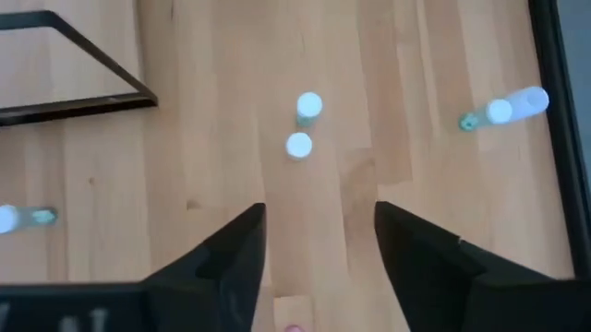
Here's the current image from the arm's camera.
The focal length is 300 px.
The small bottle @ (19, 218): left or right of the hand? left
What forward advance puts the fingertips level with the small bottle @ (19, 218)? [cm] 17.0 centimetres
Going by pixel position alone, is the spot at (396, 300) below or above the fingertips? below
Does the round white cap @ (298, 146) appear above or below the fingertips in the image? above
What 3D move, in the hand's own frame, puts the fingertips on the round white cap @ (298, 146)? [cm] left by 0.6 centimetres; down by 3.7 centimetres; forward by 20.3 centimetres
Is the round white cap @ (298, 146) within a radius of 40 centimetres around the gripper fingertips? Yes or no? yes
